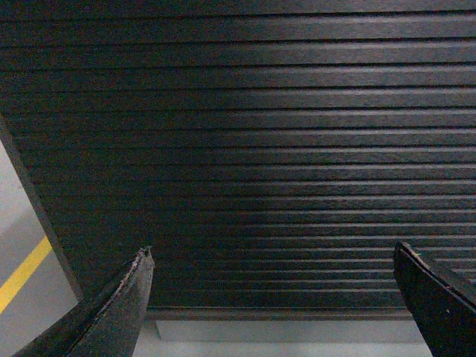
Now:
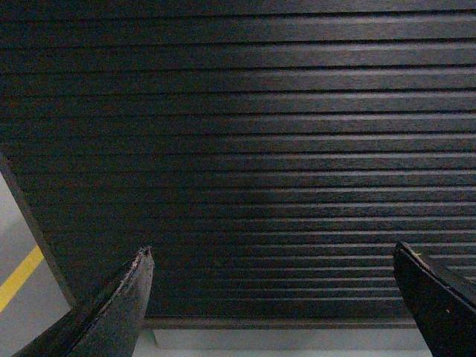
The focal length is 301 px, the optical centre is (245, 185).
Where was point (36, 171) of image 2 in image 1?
[45, 164]
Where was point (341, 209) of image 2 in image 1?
[339, 202]
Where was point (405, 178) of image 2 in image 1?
[401, 171]
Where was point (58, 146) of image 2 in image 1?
[67, 140]
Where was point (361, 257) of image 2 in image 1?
[359, 249]
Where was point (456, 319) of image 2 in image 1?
on the gripper
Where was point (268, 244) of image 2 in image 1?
[268, 236]
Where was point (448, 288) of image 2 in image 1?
on the gripper
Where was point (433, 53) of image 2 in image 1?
[427, 51]
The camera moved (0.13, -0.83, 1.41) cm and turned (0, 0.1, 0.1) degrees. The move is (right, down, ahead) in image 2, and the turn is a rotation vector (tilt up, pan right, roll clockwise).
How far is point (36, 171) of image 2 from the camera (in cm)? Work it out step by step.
Match in image 1: (45, 164)
Lens distortion: small
With the camera's turn undone = (45, 164) rotated by (0, -0.1, -0.1) degrees = (44, 164)
Shift in x = 44 - 36 = 8 px, too small to triangulate
Depth ~ 34.9 cm
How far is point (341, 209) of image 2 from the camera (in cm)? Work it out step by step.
Match in image 1: (339, 202)
Lens distortion: small
With the camera's turn undone = (339, 202) rotated by (0, -0.1, -0.1) degrees = (338, 202)
Shift in y = 202 - 209 = -7 px, too small to triangulate
Depth ~ 37.8 cm
